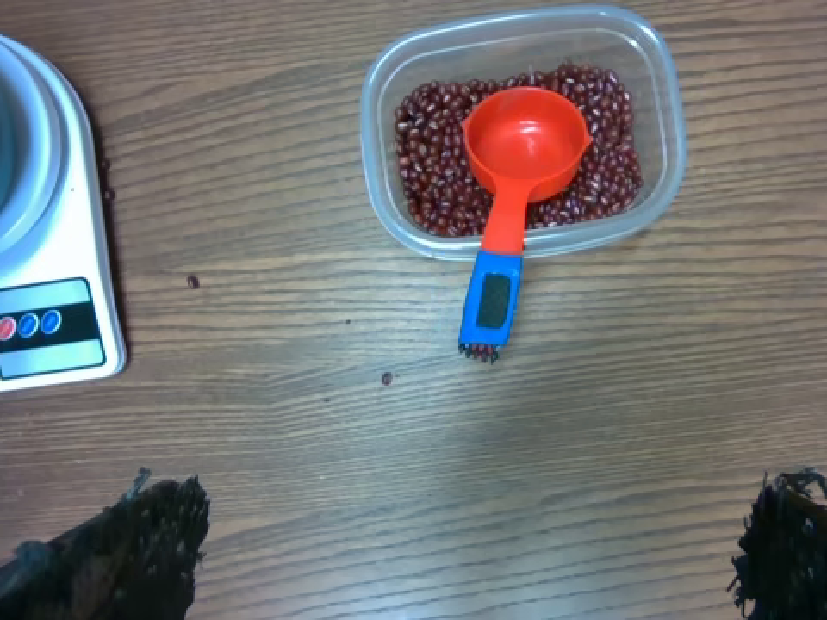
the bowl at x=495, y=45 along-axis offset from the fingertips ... 25 centimetres
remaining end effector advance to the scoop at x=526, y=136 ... 25 centimetres
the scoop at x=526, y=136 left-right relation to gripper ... Right
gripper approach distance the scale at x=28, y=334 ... 23 centimetres
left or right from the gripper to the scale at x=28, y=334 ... Left
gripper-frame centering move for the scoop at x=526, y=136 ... Right by 2 centimetres, up by 3 centimetres
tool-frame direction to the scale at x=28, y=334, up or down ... Down
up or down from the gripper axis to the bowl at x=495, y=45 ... Up
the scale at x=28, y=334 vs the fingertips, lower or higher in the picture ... Higher
